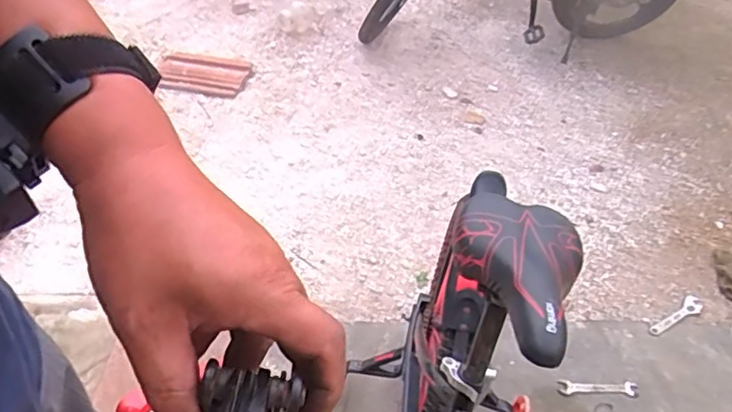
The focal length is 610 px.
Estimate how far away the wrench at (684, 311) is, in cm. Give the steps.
Edge pixels: (653, 335), (698, 298)
Real span parallel to the image plane ≈ 14.0 cm
Span in the image = √((698 − 653)² + (335 − 298)²) = 58 px
Distance from the camera = focal length × real span ÷ span in the image = 610 × 14.0 ÷ 58 = 147.2 cm
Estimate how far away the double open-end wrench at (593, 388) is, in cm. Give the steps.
Edge pixels: (558, 387), (637, 389)
Real span parallel to the image plane ≈ 16.9 cm
Span in the image = √((637 − 558)² + (389 − 387)²) = 79 px
Distance from the camera = focal length × real span ÷ span in the image = 610 × 16.9 ÷ 79 = 130.5 cm
